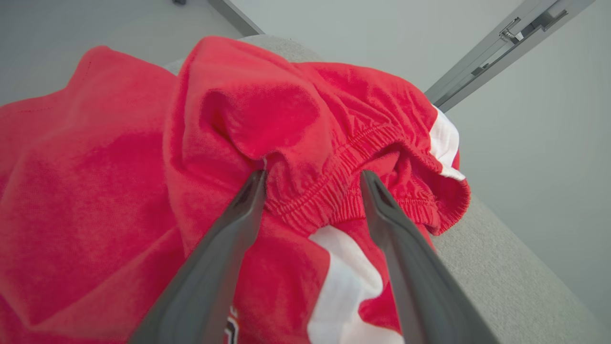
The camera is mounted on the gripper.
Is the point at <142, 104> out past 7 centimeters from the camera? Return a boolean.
True
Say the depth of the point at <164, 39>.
58.1 centimeters.
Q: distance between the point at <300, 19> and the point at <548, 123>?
51.1 centimeters.
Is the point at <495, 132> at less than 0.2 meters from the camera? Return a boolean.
False
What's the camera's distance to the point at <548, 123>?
36.9 centimeters.
